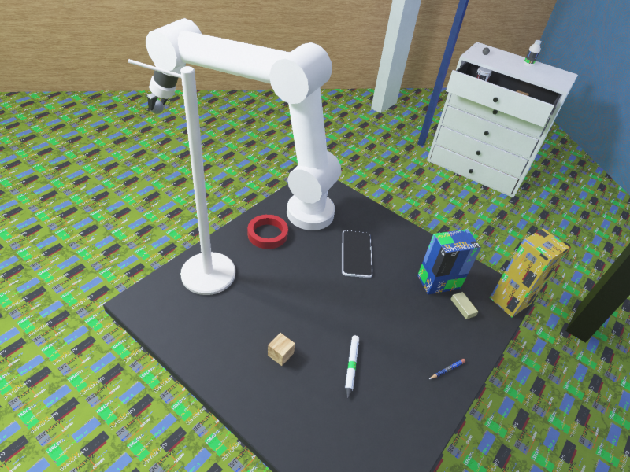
The camera's distance to the pencil at x=448, y=368 comes out to 98 centimetres.
The camera's distance to the box at x=448, y=261 comes out to 104 centimetres.
The camera's distance to the block at x=464, y=305 comes out to 109 centimetres.
The camera's distance to the point at x=612, y=366 comes out to 204 centimetres.
